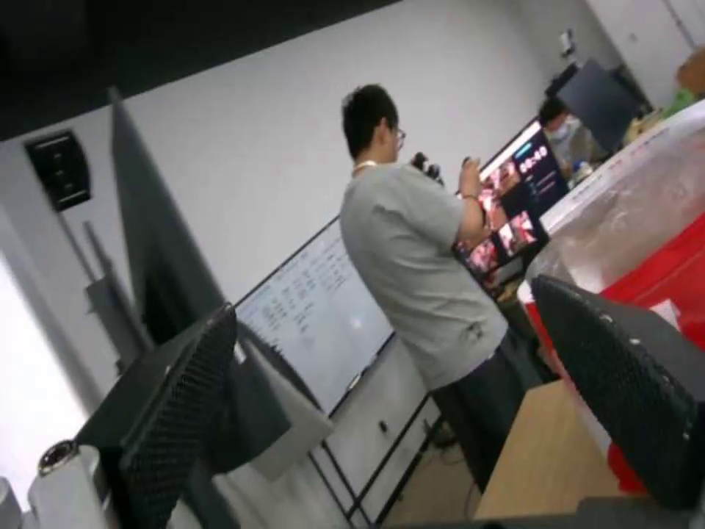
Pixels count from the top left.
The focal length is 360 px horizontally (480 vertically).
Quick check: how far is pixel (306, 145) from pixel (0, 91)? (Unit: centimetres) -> 213.3
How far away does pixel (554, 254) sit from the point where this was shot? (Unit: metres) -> 0.656
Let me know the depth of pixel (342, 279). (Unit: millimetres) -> 2973
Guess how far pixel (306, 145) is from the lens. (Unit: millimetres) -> 3421
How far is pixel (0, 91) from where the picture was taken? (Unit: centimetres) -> 215.4
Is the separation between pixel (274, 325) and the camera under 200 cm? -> No
